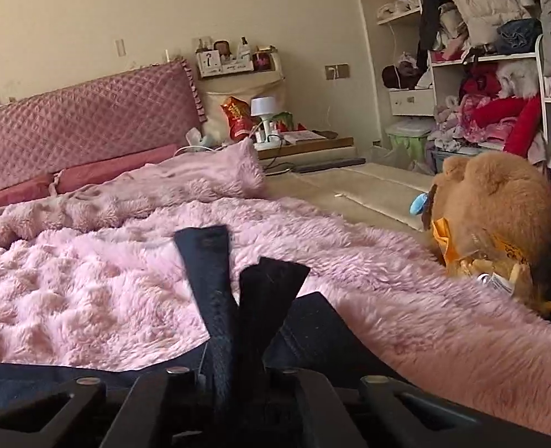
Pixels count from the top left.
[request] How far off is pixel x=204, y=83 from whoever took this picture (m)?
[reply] The camera is 2.12 metres from pixel x=204, y=83.
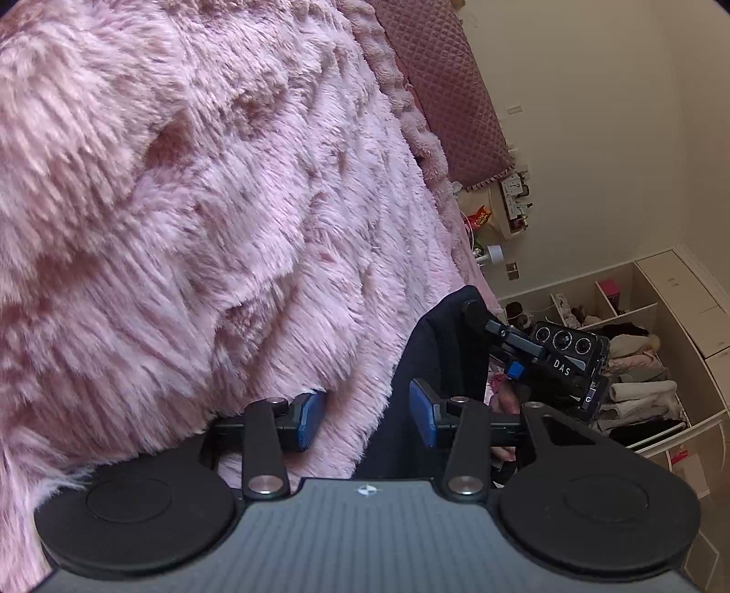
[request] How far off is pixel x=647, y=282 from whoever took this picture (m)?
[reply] The camera is 2.23 metres from pixel x=647, y=282.
